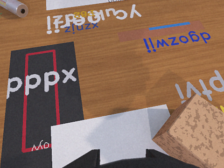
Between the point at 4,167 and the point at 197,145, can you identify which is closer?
the point at 197,145

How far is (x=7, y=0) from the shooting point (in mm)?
240

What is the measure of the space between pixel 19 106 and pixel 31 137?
1.68 inches

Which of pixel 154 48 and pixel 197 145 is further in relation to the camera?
pixel 154 48

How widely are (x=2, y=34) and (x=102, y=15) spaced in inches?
6.17

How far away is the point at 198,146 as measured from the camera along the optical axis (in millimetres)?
127

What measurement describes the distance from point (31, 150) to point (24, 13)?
0.689 ft

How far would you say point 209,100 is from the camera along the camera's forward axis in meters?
0.197

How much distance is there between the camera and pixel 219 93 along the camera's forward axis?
0.663ft

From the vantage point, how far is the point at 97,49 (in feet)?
0.748

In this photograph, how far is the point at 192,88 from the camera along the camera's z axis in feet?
0.670

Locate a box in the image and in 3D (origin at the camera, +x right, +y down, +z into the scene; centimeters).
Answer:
(206,137), at (7.5, 4.3, 13.0)

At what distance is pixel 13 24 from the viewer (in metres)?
0.246

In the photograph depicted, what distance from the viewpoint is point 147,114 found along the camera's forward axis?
0.614ft

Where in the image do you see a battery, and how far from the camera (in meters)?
(13,7), 0.237 meters

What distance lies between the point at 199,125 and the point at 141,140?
0.206ft

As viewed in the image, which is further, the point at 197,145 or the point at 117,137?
the point at 117,137

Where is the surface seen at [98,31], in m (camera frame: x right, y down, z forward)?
(-0.021, -0.082, 0.244)

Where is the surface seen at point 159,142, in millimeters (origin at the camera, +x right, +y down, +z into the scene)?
(48, 59, 162)
